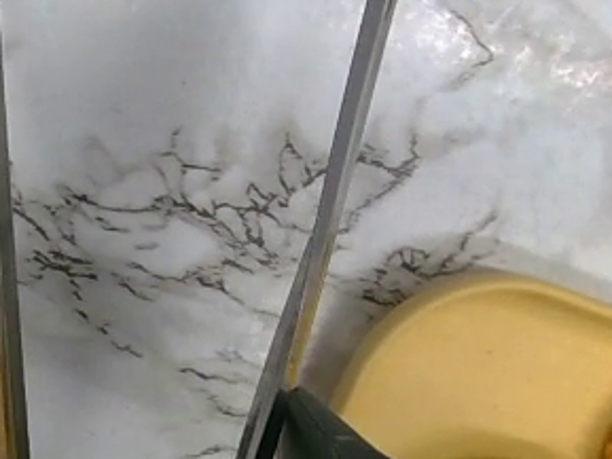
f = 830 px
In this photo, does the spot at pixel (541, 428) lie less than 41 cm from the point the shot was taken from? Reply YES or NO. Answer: YES
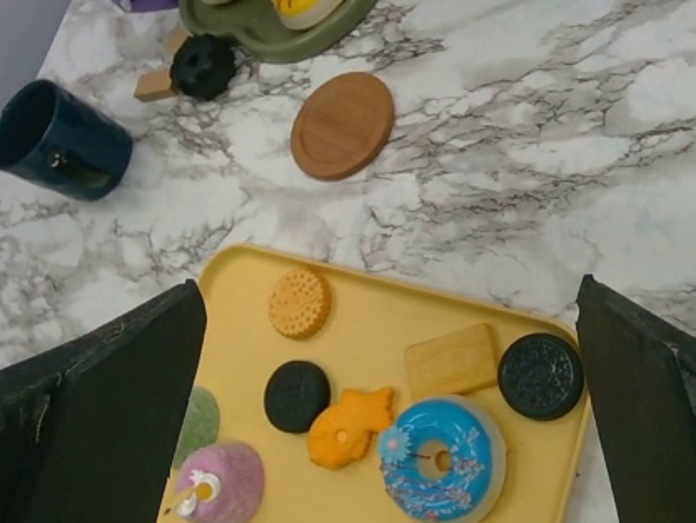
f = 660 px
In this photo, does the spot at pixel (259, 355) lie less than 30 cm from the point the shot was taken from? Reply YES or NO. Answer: NO
